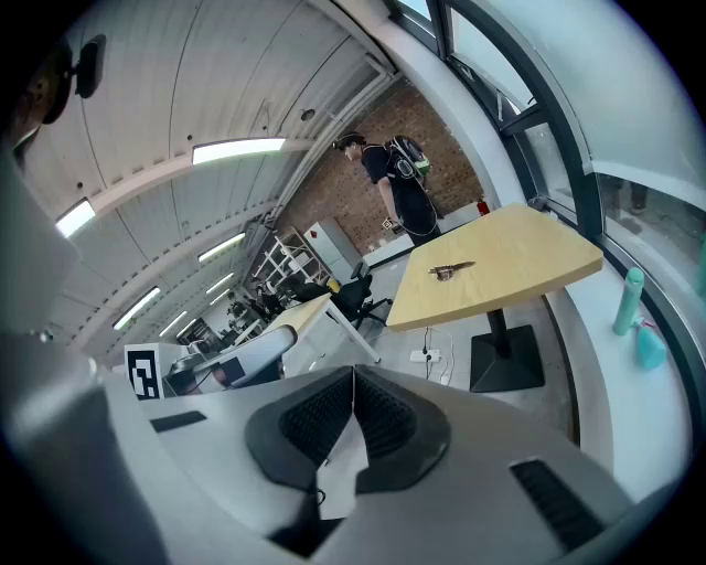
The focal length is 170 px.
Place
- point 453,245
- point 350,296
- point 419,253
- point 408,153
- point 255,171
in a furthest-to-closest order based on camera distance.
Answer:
1. point 255,171
2. point 350,296
3. point 408,153
4. point 419,253
5. point 453,245

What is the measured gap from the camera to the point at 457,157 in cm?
184.9

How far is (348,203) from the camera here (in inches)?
120.23

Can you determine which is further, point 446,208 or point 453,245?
point 446,208

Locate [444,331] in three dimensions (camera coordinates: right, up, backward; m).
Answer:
(0.719, -0.410, -1.204)

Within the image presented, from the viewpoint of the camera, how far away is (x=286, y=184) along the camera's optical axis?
3.27 metres

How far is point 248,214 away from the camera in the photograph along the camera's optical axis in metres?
3.13

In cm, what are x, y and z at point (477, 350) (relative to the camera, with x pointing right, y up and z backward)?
(76.6, -43.6, -85.2)

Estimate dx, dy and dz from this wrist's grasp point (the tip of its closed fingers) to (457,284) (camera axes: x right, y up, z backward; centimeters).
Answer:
(31.5, 4.1, -34.3)

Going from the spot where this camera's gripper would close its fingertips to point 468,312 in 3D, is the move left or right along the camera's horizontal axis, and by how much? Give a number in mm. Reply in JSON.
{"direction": "right", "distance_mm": 293}

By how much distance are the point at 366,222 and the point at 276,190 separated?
2.13 metres

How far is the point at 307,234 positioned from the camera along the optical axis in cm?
317.7

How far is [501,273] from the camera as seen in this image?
0.35 m

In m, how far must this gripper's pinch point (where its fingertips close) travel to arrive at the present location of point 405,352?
1.36

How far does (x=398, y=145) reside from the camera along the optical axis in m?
1.05

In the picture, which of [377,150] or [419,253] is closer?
[419,253]

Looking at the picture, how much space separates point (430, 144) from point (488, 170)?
1.32 metres

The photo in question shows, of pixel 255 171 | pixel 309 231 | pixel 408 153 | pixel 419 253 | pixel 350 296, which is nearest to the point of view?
pixel 419 253

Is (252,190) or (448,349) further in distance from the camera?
(252,190)

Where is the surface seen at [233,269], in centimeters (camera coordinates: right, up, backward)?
(-385.1, 33.3, -464.7)

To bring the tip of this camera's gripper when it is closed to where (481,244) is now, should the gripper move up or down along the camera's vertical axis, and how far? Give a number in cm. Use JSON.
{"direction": "up", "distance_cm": 18.4}

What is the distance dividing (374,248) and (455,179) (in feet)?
6.28

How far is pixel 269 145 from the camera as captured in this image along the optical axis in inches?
61.44

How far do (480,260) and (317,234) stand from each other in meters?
2.98

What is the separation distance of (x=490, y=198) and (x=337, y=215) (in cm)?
266.9

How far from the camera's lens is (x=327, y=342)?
85.34 inches

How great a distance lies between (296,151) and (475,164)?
112.66 inches
